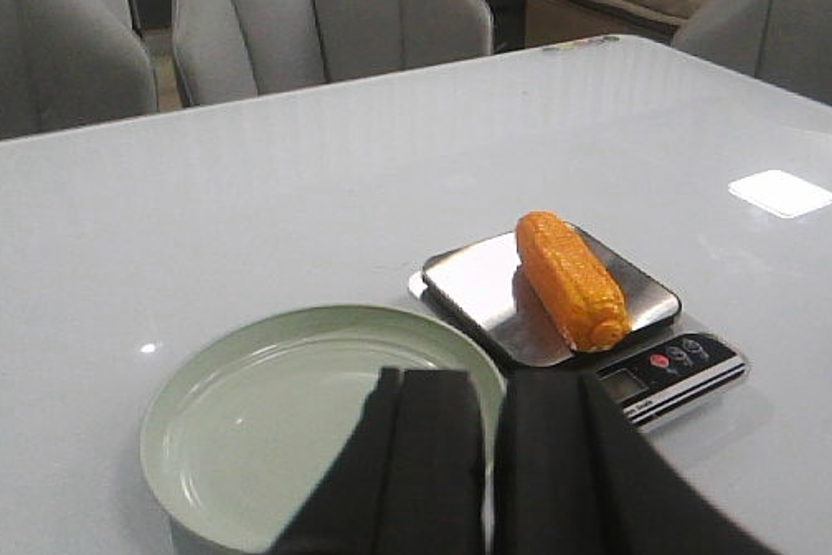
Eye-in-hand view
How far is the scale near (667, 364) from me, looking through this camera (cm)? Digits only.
50.6
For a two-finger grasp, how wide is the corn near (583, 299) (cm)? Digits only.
4.3
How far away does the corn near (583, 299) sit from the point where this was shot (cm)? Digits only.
47.4
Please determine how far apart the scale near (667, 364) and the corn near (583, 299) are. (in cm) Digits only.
7.7
